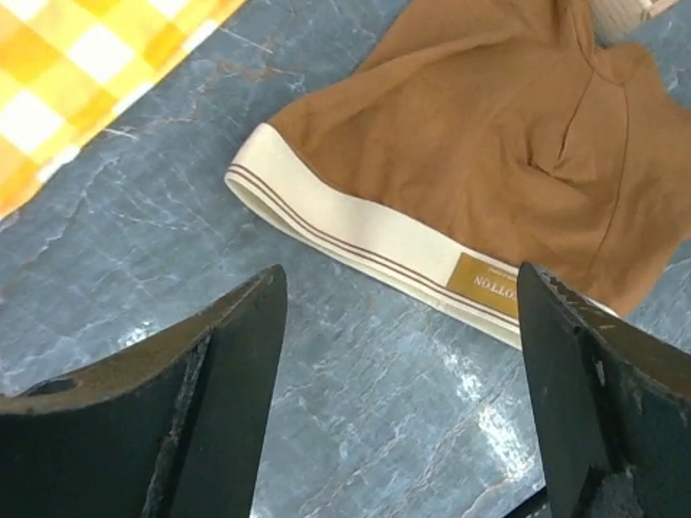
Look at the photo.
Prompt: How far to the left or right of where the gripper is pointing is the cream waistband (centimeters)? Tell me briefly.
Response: 2.6 centimeters left.

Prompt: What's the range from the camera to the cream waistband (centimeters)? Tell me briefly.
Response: It's 31.8 centimeters away.

